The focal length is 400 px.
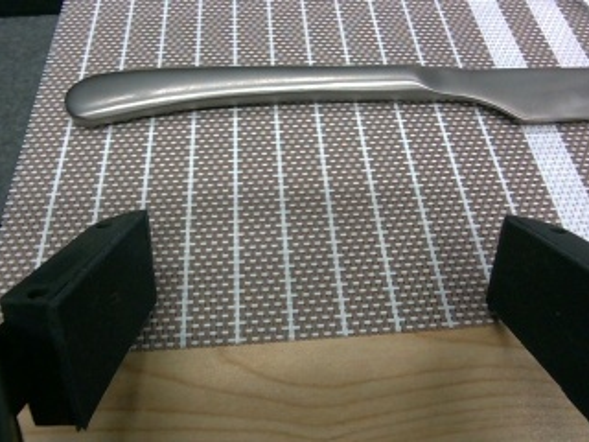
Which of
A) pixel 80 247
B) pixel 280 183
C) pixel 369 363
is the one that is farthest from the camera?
pixel 280 183

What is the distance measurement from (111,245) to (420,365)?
2.84 inches

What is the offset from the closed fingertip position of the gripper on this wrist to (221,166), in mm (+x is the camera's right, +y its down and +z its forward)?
(-28, -23, 2)

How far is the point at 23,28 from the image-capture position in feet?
3.097

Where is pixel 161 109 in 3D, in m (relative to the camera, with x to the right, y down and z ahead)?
(-0.041, -0.034, 0.121)

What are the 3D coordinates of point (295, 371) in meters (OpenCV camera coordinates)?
(0.000, 0.034, 0.092)

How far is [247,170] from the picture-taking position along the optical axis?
0.116 m

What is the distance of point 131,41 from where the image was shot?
13.9cm

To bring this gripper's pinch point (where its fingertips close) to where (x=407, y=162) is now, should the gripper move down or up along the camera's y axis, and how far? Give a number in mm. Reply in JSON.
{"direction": "up", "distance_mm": 25}

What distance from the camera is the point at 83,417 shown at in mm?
62

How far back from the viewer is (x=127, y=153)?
0.385 ft

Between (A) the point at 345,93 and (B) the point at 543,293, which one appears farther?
(A) the point at 345,93

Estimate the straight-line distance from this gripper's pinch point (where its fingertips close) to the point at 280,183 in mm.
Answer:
21

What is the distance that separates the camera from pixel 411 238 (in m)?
0.107

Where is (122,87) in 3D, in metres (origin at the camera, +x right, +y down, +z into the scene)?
(-0.052, -0.041, 0.120)

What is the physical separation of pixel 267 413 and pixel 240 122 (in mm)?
82

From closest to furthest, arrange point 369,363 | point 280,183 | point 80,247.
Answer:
point 80,247 < point 369,363 < point 280,183

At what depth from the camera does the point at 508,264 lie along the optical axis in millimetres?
83

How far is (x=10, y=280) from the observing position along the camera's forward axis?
96 mm

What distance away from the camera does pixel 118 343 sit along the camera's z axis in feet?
0.237

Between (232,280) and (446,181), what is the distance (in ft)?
0.218

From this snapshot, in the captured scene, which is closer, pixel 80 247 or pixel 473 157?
pixel 80 247

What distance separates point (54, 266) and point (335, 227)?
2.63 inches

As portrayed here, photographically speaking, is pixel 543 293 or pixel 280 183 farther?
pixel 280 183

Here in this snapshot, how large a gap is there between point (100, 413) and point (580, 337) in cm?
9.5

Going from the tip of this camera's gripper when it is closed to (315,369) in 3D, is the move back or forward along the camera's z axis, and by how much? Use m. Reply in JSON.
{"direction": "back", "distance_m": 0.022}

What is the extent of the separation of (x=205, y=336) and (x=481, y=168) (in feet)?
0.296
